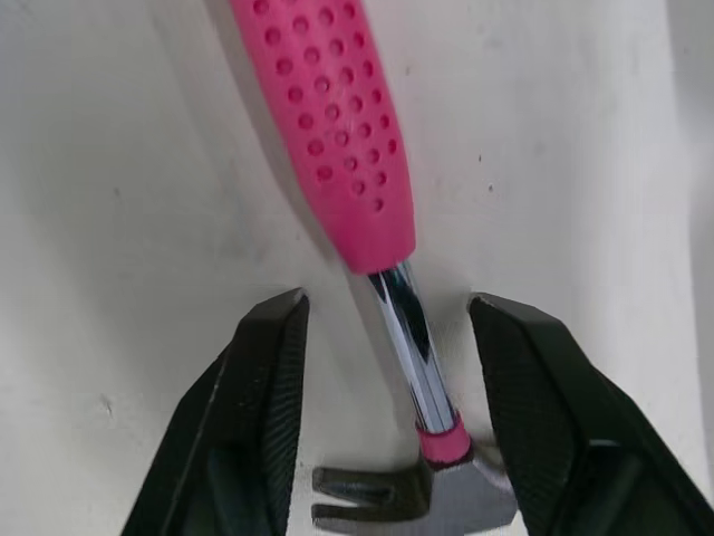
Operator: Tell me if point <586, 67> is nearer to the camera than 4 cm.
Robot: no
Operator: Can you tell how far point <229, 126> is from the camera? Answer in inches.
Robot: About 3 in.
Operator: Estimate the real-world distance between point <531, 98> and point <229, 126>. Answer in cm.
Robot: Around 6 cm.
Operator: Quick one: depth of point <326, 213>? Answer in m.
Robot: I'd estimate 0.08 m.
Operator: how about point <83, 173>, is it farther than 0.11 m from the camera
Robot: no
